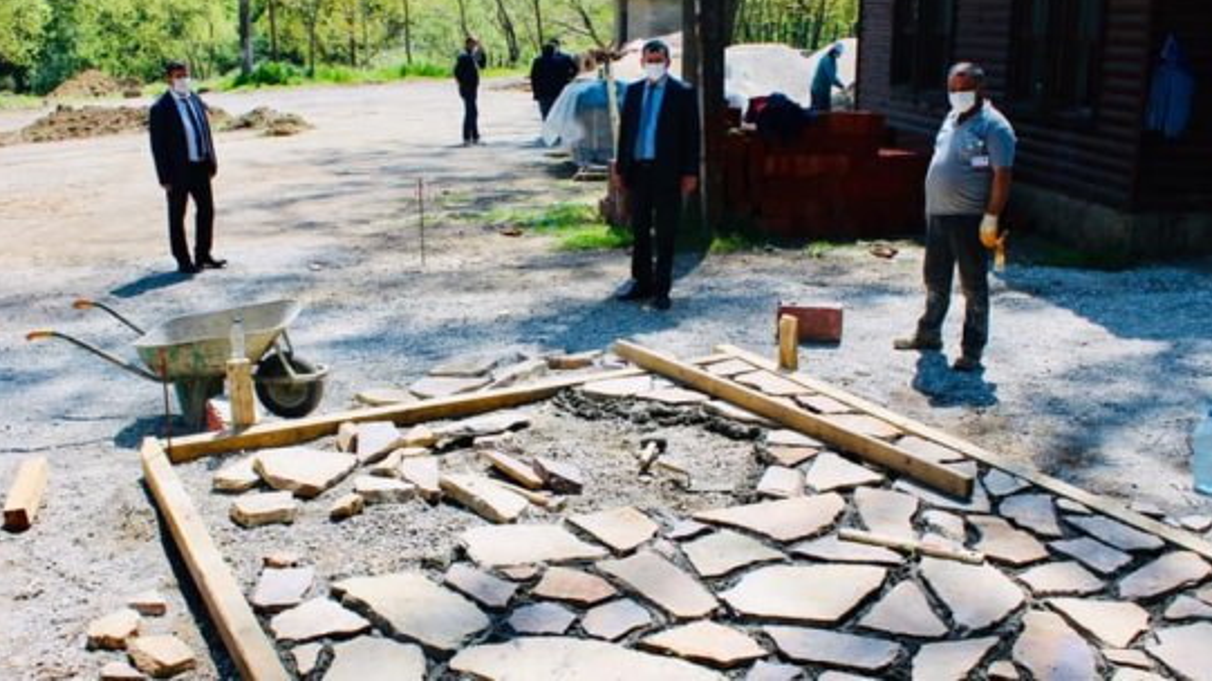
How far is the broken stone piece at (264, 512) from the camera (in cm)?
559.8
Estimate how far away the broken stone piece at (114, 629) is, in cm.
460.9
